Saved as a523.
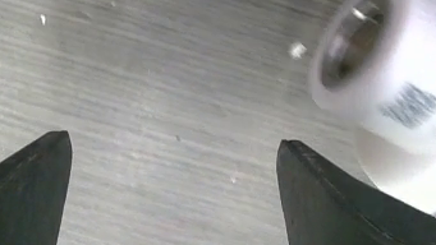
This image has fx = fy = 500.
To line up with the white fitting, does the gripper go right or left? right
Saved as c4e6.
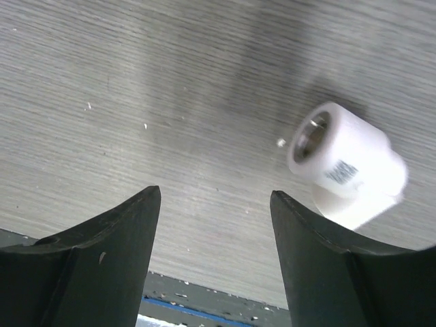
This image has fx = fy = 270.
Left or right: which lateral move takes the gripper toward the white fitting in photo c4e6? right
